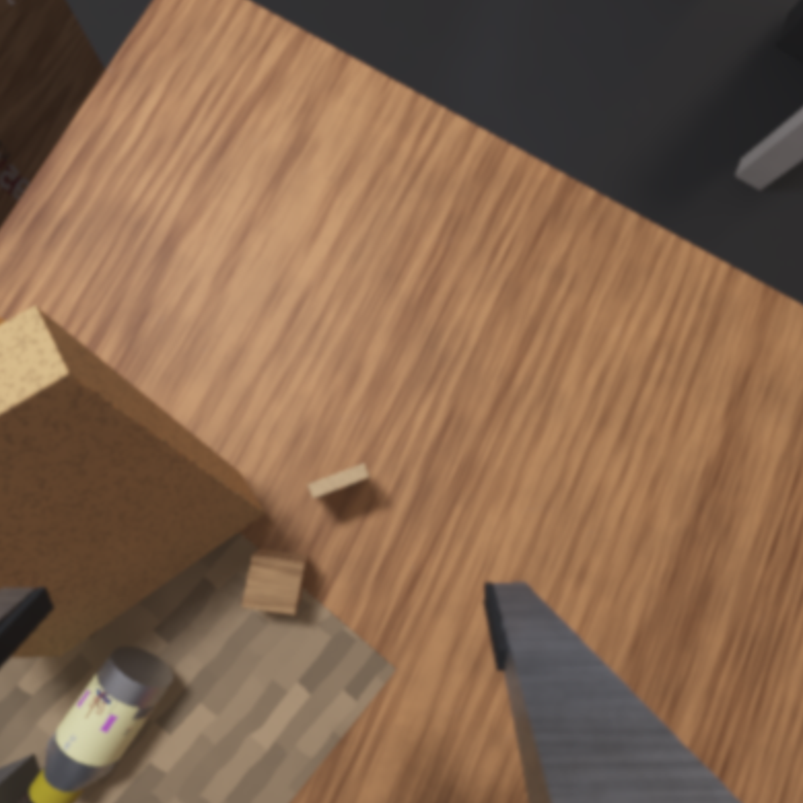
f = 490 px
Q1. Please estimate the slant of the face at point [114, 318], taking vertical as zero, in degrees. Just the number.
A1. 90

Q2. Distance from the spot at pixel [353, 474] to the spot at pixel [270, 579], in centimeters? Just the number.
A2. 9

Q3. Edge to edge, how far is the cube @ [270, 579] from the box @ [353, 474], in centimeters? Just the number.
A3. 5

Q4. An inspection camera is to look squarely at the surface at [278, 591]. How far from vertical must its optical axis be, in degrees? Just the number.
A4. 0

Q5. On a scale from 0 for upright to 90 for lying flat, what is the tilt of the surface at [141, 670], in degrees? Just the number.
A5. 0

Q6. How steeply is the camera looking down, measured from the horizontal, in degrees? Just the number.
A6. 78

